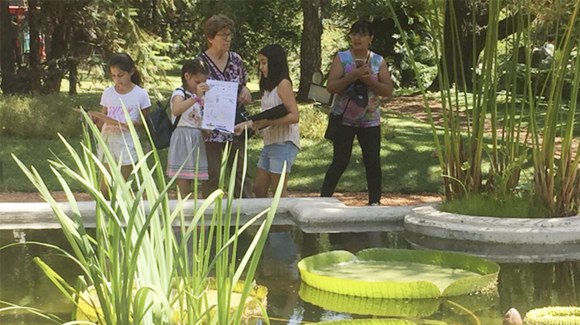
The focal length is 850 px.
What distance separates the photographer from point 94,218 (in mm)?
5027

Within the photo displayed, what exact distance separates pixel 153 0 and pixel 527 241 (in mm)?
14177

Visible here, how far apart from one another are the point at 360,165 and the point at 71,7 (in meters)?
8.31

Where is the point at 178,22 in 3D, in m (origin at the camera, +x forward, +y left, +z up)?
(23.08, 3.05, 3.81)

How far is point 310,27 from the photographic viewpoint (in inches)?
681

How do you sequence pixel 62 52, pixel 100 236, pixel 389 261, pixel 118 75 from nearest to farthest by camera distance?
pixel 100 236
pixel 389 261
pixel 118 75
pixel 62 52

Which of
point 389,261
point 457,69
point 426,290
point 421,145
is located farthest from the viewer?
point 457,69

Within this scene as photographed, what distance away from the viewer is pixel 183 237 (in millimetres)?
2396

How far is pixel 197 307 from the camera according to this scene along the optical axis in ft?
8.39

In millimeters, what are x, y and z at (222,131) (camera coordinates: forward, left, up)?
(5809, 463, 214)

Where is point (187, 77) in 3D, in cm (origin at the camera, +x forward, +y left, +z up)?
(586, 71, 59)

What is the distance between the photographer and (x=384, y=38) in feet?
76.9

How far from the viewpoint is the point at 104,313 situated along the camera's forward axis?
2.50m

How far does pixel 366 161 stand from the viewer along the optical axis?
6340 mm

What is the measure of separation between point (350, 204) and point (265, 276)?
4594 millimetres

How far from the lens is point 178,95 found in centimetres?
580

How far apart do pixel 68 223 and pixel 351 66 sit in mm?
4009

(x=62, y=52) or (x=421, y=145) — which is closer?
(x=421, y=145)

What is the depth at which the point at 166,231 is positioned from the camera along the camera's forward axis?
8.03 ft

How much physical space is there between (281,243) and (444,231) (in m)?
0.91

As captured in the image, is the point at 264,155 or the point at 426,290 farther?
the point at 264,155

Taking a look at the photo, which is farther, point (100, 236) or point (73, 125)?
point (73, 125)

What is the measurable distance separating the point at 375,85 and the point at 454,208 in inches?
53.6
